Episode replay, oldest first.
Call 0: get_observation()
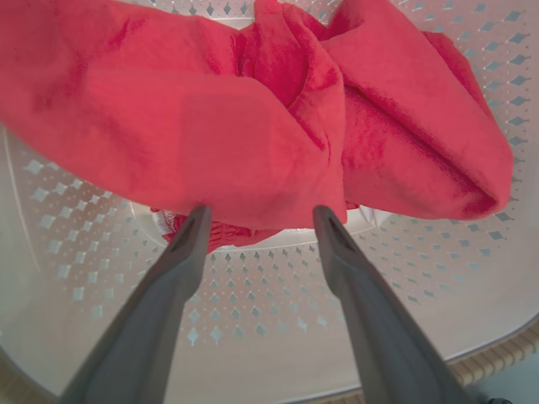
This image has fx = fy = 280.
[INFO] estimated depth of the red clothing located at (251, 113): 11.6 centimeters
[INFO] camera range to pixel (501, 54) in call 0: 17.0 centimeters
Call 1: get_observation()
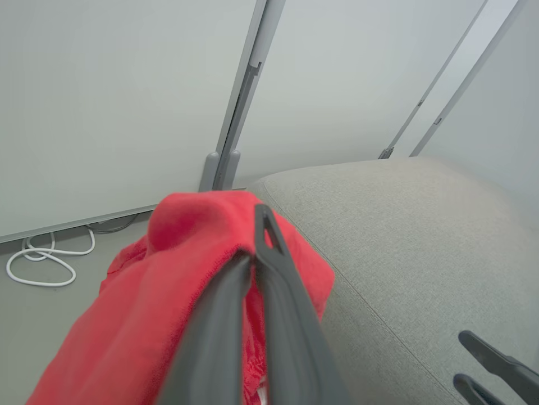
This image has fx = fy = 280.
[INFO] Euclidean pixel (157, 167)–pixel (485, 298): 73.3 centimeters
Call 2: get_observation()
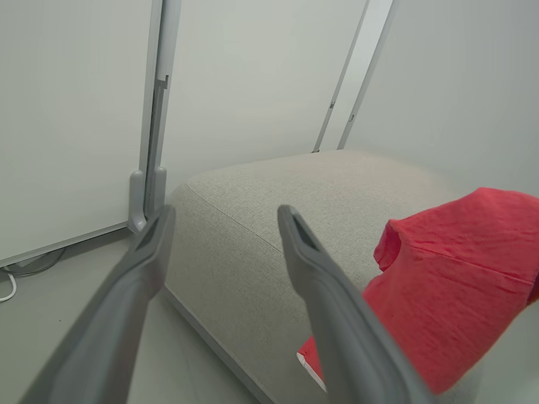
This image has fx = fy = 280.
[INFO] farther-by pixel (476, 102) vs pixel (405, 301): 94.4 centimeters
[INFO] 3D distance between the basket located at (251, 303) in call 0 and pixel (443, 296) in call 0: 12.1 centimeters
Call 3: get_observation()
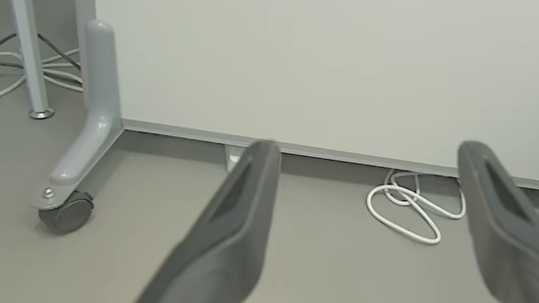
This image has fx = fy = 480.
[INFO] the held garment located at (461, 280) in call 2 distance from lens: 22.3 centimeters
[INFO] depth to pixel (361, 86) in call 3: 75.5 centimeters
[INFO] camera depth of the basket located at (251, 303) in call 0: 18.0 centimeters
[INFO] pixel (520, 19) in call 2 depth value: 103.5 centimeters
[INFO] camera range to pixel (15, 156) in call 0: 10.5 centimeters
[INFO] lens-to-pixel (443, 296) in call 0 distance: 17.0 centimeters
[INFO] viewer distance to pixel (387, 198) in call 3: 85.5 centimeters
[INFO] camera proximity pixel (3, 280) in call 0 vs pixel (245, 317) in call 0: Pixel (3, 280) in call 0
